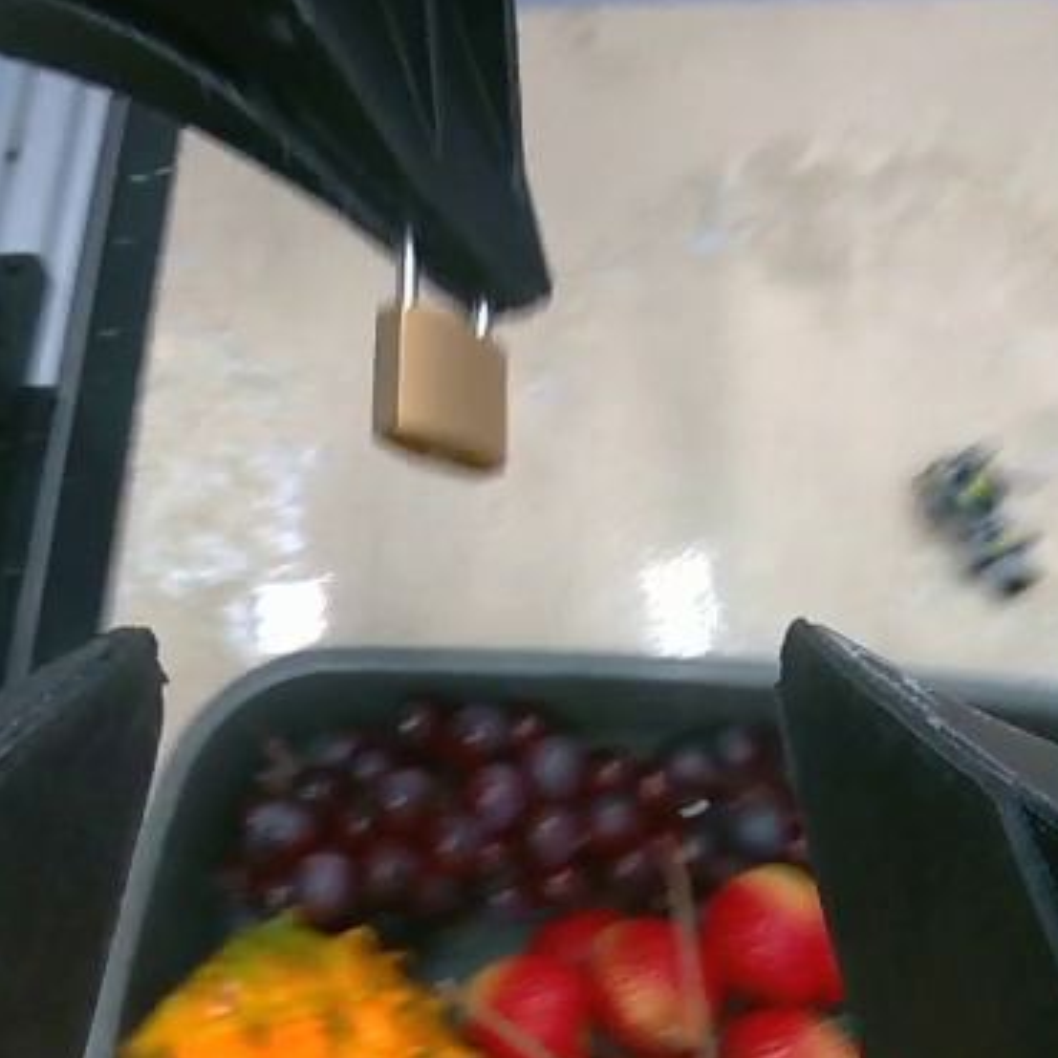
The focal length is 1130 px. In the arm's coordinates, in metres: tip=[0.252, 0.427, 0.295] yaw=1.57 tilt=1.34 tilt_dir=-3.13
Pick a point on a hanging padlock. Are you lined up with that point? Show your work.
Hanging padlock: pixel (440, 377)
Where the gripper would land if lowered vertically: (506, 904)
Error right in the image ≈ -0.007 m
Error up in the image ≈ 0.067 m
Image right, in the arm's axes = (cos(yaw), sin(yaw)) = (cos(1.57), sin(1.57)) = (0.001, 1.000)
Image up, in the arm's axes = (-sin(yaw), cos(yaw)) = (-1.000, 0.001)
Move = error right × image right + error up × image up = -0.007 × (0.001, 1.000) + 0.067 × (-1.000, 0.001) = (-0.067, -0.007) m
Target = tip + move = (0.252, 0.427) + (-0.067, -0.007) = (0.185, 0.420) m
Distance to move = √((-0.067)² + (-0.007)²) = 0.067 m
Lined up (within 0.02 m)? 0.067 ≥ 0.02, so no
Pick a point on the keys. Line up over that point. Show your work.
Keys: pixel (967, 523)
Where the gripper would land if lowered vertically: (506, 904)
Error right in the image ≈ 0.181 m
Error up in the image ≈ 0.142 m
Image right, in the arm's axes = (cos(yaw), sin(yaw)) = (cos(1.57), sin(1.57)) = (0.001, 1.000)
Image up, in the arm's axes = (-sin(yaw), cos(yaw)) = (-1.000, 0.001)
Move = error right × image right + error up × image up = 0.181 × (0.001, 1.000) + 0.142 × (-1.000, 0.001) = (-0.142, 0.181) m
Target = tip + move = (0.252, 0.427) + (-0.142, 0.181) = (0.110, 0.608) m
Distance to move = √((-0.142)² + 0.181²) = 0.230 m
Lined up already (within 0.02 m)? 0.230 ≥ 0.02, so no
